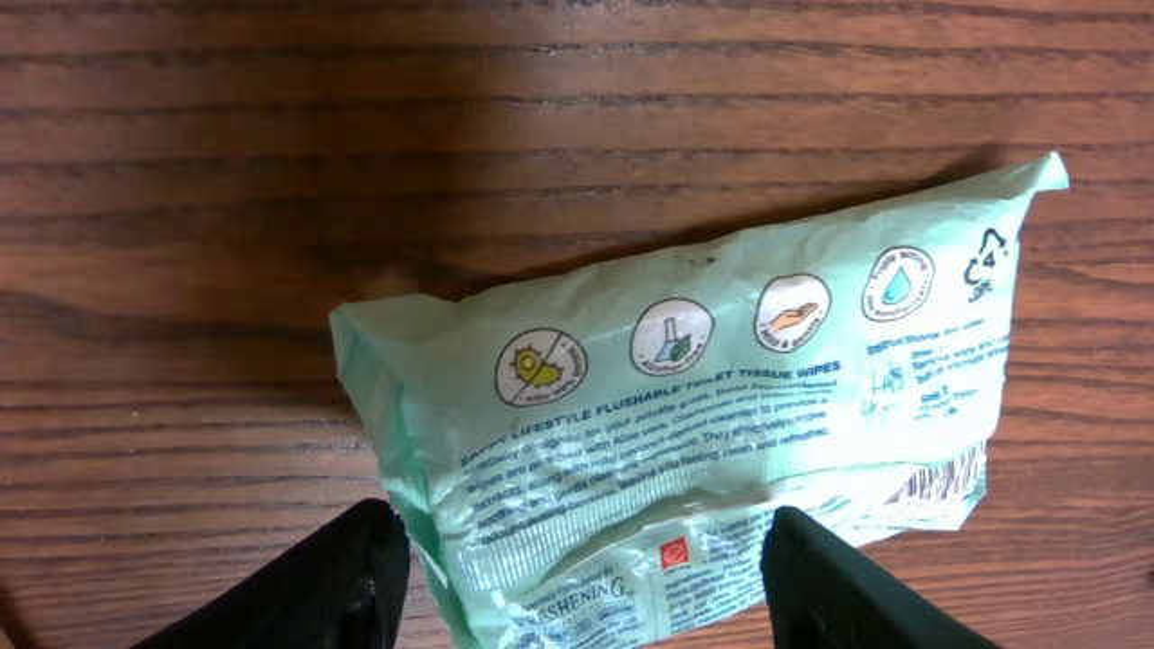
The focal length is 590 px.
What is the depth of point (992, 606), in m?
0.17
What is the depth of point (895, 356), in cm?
9.7
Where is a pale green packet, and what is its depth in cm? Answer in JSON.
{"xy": [659, 393], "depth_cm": 8.9}
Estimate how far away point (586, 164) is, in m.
0.10
